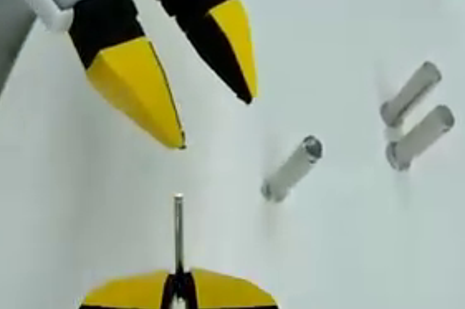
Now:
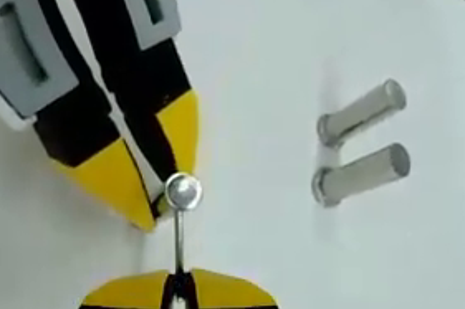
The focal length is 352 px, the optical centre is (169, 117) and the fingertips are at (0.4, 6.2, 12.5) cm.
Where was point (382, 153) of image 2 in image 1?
[430, 115]
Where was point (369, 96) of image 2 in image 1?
[413, 79]
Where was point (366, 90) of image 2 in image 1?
[410, 75]
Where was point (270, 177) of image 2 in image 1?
[354, 155]
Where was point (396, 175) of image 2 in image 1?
[445, 127]
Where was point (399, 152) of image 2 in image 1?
[444, 111]
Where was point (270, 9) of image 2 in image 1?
[323, 30]
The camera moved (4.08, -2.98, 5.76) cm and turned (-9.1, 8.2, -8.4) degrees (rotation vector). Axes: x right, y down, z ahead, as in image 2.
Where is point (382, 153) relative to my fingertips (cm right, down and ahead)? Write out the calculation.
Match in image 1: (430, 115)
Lens distortion: too large to triangulate
Depth by eye ≈ 15.9 cm
Right of the camera ≈ 11.1 cm
Down from the camera ≈ 1.9 cm
Offset = (right, down, depth) - fingertips = (11.1, 1.9, 15.9) - (0.4, 6.2, 12.5) = (10.7, -4.3, 3.4) cm
Between the fingers? no
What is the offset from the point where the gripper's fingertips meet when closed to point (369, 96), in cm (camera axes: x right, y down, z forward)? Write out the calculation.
Match in image 1: (413, 79)
Lens distortion: significant, but it mostly cancels in the depth
Corrected for the turn = (413, 79) rotated by (9.1, -8.2, 8.4) degrees = (356, 58)
Disparity in y = 58 - 96 = -38 px
Pixels from centre = 58 - 117 = -59 px
Depth = (focal length * move down - pixels from centre * move ahead) / disparity = (352 * (-2.98) - (-59) * 5.76) / (-38) = (-1048.96 - (-339.84)) / (-38) = -709.12 / (-38) = 18.7 cm
Right of the camera ≈ 12.0 cm
Down from the camera ≈ -1.3 cm
Offset = (right, down, depth) - fingertips = (12.0, -1.3, 18.7) - (0.4, 6.2, 12.5) = (11.6, -7.5, 6.2) cm
Between the fingers? no
